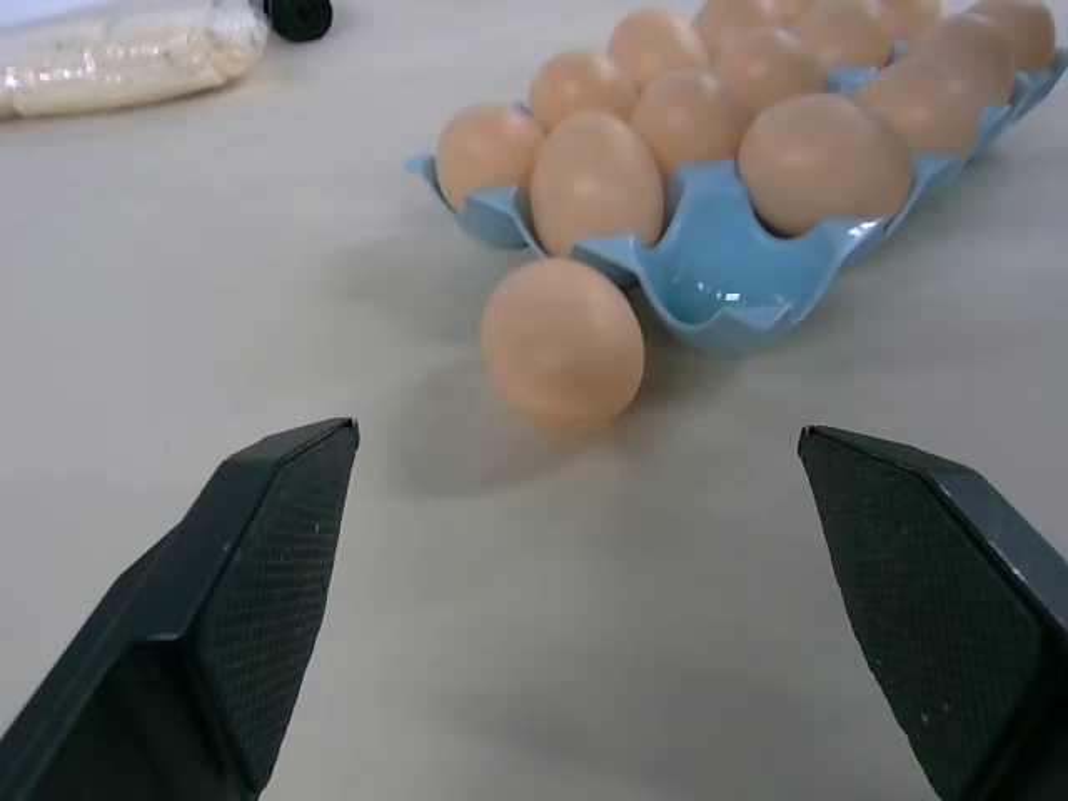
- how wide the loose egg is? Tell me briefly.
- For the loose egg, the width is 3.9 centimetres.
